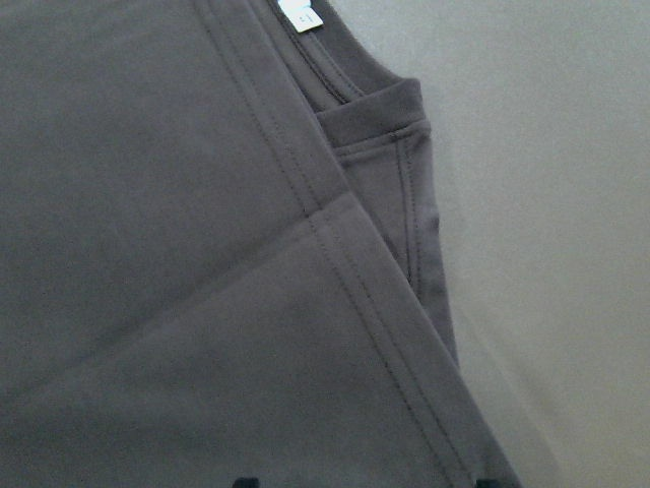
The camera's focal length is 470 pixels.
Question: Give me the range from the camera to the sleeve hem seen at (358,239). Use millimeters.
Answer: approx. 180 mm

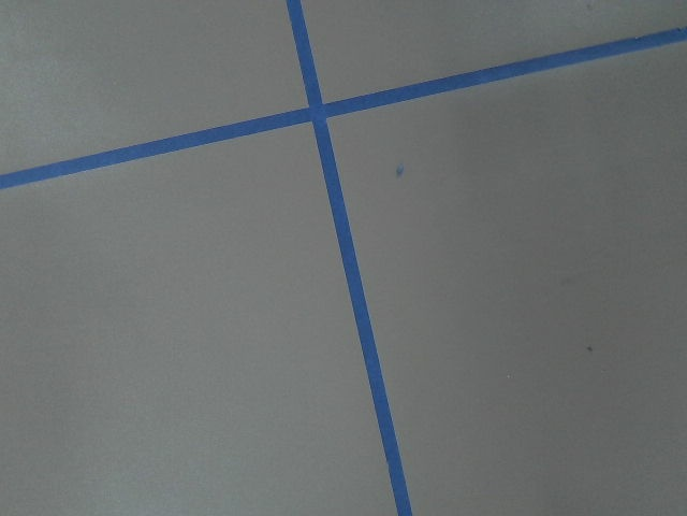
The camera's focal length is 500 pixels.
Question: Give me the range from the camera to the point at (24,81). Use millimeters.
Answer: approx. 352 mm

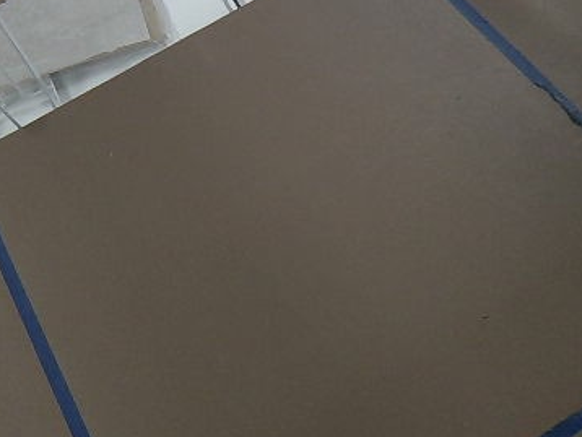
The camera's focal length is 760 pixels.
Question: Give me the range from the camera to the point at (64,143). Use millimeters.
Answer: approx. 583 mm

